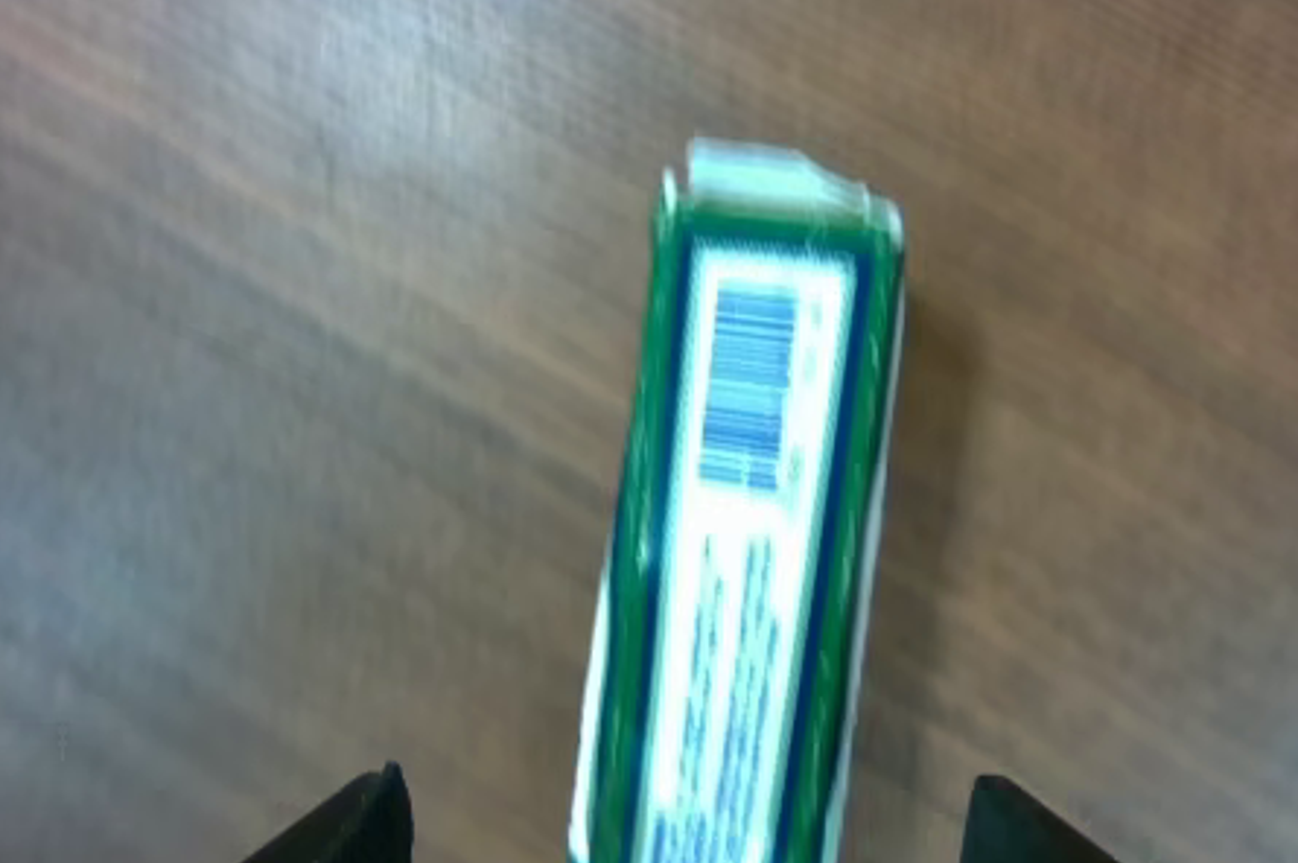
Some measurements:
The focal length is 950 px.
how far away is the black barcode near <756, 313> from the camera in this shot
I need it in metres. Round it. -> Estimated at 0.10 meters.
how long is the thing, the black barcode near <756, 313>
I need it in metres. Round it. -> About 0.02 meters, I think.
